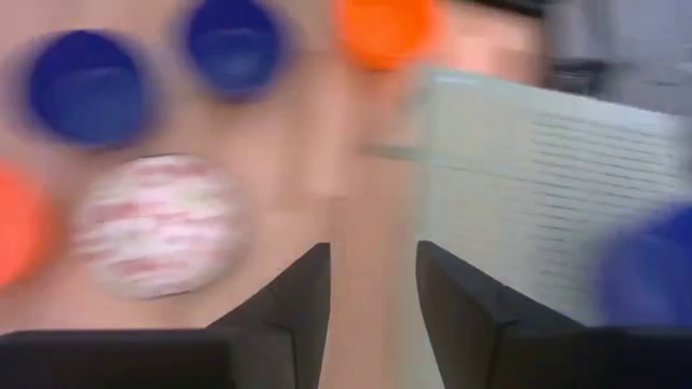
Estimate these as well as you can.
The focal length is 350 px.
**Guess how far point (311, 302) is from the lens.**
7.0 cm or so.

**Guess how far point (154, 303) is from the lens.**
31.7 cm or so.

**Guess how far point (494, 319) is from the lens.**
6.2 cm or so.

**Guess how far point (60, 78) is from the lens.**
33.0 cm or so.

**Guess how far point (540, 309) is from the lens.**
6.7 cm or so.

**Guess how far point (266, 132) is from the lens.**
37.3 cm or so.

